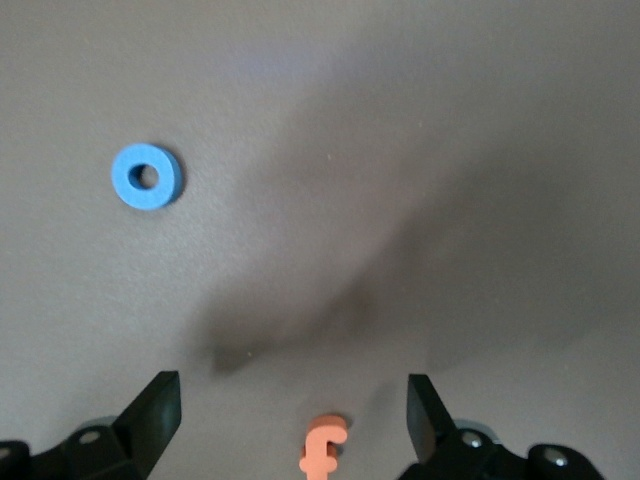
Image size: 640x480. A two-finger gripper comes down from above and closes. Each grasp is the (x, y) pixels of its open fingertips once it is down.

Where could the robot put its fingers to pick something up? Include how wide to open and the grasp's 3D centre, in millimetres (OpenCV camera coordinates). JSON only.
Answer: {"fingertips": [[149, 117], [154, 233]], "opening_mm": 46, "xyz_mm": [-69, -26, 156]}

